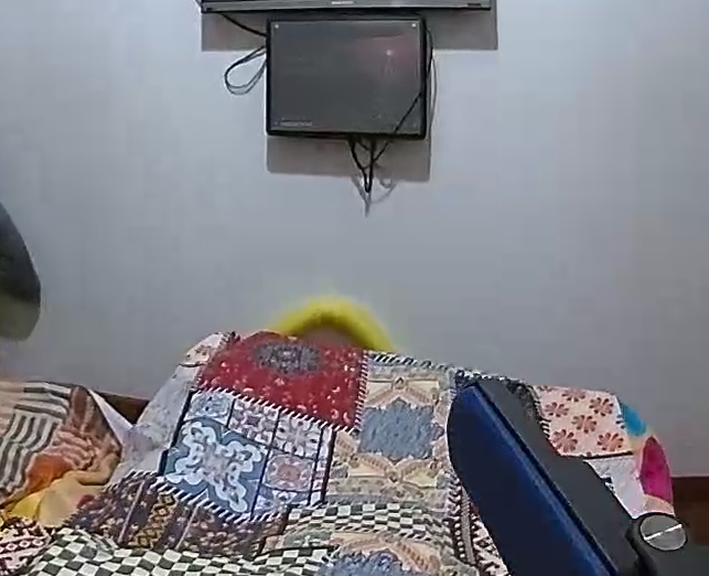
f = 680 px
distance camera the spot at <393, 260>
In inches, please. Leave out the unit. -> 68.5
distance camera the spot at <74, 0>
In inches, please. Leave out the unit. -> 65.7
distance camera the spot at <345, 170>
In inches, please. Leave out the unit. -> 66.9
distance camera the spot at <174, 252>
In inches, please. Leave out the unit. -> 70.7
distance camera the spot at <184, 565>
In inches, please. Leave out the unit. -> 23.0
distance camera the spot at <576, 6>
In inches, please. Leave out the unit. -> 60.9
